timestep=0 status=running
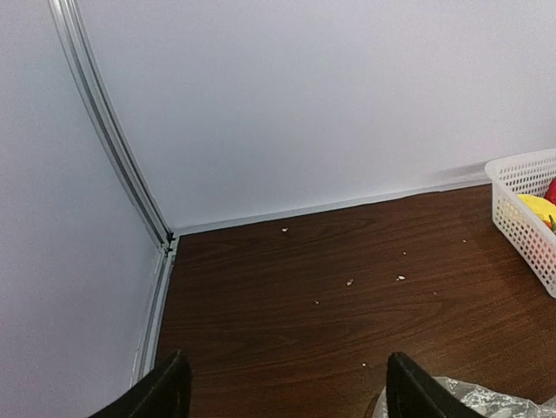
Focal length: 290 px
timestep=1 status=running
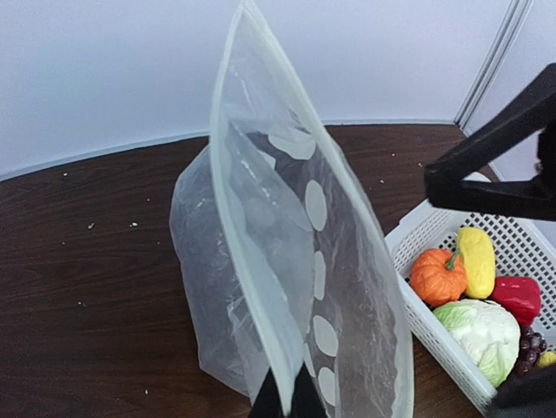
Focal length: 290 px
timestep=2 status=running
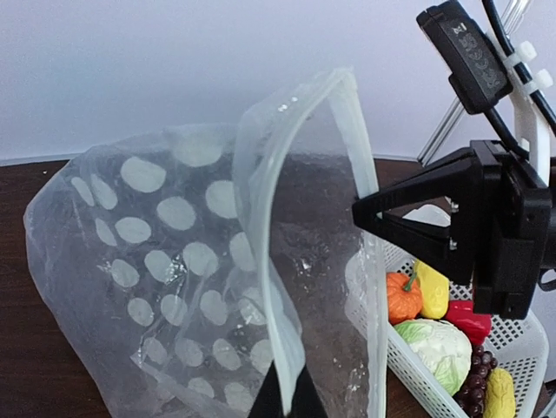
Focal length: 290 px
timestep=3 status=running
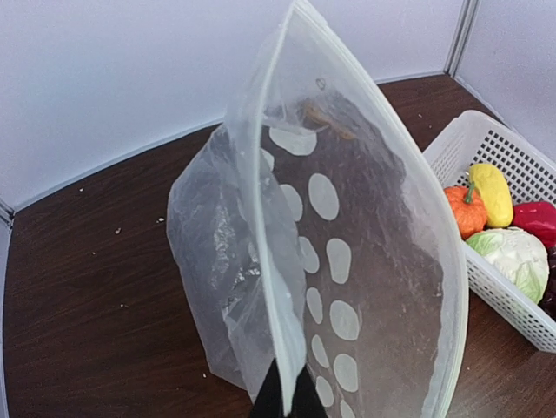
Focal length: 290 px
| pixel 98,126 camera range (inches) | 18 |
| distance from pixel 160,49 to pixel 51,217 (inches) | 15 |
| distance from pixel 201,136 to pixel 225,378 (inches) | 16 |
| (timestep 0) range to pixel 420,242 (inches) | 17 |
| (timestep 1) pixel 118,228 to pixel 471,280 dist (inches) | 20 |
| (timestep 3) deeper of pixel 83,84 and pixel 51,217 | pixel 51,217 |
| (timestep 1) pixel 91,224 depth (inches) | 15 |
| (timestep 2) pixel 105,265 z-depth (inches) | 9 |
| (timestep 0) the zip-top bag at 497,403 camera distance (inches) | 8 |
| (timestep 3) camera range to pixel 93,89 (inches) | 16 |
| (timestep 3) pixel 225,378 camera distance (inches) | 12 |
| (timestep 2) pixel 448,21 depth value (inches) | 4 |
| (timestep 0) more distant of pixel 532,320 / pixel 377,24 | pixel 377,24 |
